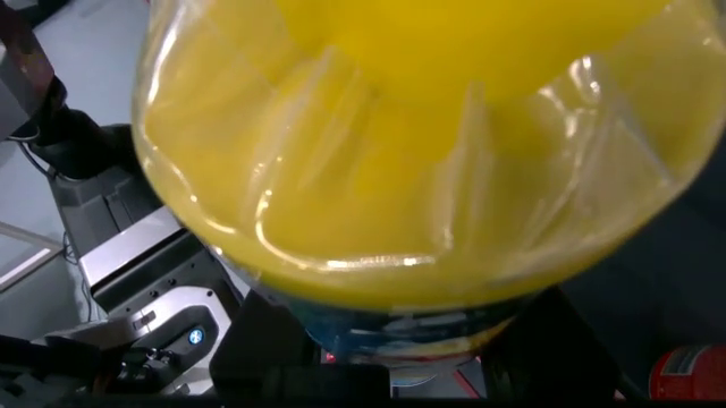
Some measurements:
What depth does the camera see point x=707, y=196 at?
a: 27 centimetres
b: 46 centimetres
a
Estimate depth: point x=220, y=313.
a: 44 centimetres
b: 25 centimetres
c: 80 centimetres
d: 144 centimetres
a
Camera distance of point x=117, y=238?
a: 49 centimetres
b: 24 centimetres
a
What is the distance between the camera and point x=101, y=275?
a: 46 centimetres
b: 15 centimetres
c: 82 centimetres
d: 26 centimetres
a
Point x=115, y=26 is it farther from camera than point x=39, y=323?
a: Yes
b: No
a
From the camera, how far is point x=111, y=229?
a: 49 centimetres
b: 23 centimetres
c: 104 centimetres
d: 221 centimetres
a
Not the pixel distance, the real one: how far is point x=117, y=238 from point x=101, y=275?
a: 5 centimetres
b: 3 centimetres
a
